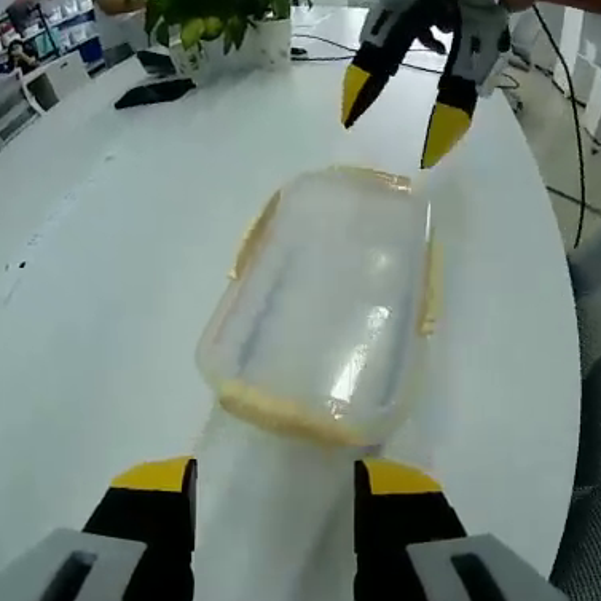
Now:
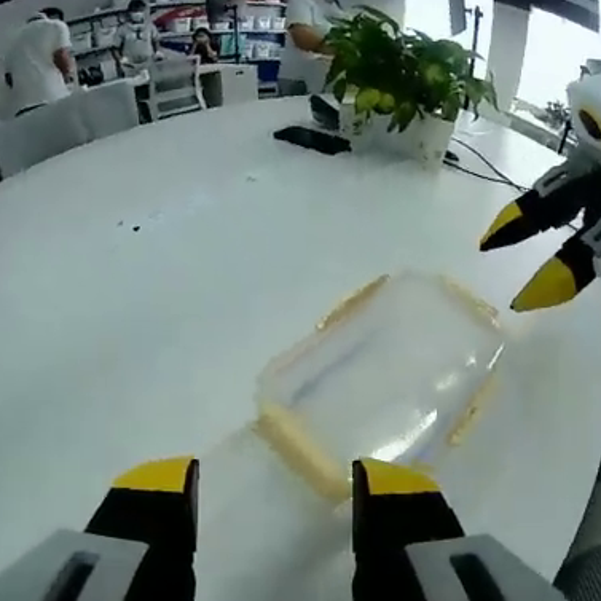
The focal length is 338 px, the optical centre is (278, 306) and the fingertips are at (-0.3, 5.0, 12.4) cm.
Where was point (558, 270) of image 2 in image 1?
[447, 113]
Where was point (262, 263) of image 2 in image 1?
[152, 235]
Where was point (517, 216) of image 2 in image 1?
[366, 77]
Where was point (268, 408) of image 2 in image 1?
[224, 387]
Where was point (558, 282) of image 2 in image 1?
[452, 124]
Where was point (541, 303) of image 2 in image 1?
[444, 150]
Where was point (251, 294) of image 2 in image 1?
[154, 270]
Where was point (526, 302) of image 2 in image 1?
[433, 155]
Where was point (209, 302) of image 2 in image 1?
[119, 298]
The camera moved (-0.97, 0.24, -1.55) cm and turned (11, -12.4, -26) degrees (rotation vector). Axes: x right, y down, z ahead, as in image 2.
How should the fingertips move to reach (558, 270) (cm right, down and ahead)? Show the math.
Match in image 1: (447, 113)
Lens distortion: too large to triangulate
Depth: about 15.7 cm
Right of the camera: about 17.7 cm
Down from the camera: about -2.3 cm
From the fingertips = (right, down, depth) - fingertips = (17.7, -2.3, 15.7) - (-0.3, 5.0, 12.4) = (18.0, -7.3, 3.3) cm
Is that point where the fingertips would close? no
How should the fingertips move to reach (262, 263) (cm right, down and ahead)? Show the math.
Match in image 1: (152, 235)
Lens distortion: small
With the camera's turn undone = (152, 235) rotated by (-11, 12.4, 26) degrees = (257, 272)
Disparity in y = 272 - 263 = 9 px, too small to triangulate
Depth: about 36.6 cm
Right of the camera = (x - centre x) * depth / focal length = (262 - 278) * 36.6 / 338 = -1.7 cm
Down from the camera = (y - centre y) * depth / focal length = (263 - 306) * 36.6 / 338 = -4.7 cm
From the fingertips = (right, down, depth) - fingertips = (-1.7, -4.7, 36.6) - (-0.3, 5.0, 12.4) = (-1.4, -9.7, 24.2) cm
Is that point where the fingertips would close? no
